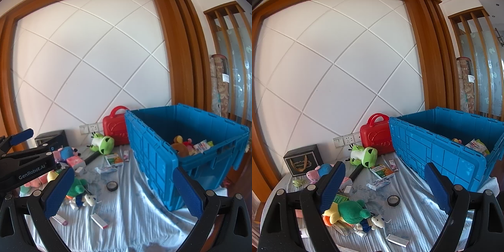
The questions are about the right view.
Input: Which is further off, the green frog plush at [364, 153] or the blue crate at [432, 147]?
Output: the green frog plush
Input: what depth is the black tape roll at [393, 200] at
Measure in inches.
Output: ~17.9 inches
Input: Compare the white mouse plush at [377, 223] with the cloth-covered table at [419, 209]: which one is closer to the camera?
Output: the white mouse plush
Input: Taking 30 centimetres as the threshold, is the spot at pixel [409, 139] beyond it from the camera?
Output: yes
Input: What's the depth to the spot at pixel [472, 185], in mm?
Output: ~227 millimetres
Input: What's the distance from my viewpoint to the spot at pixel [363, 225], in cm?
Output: ~32.6 centimetres
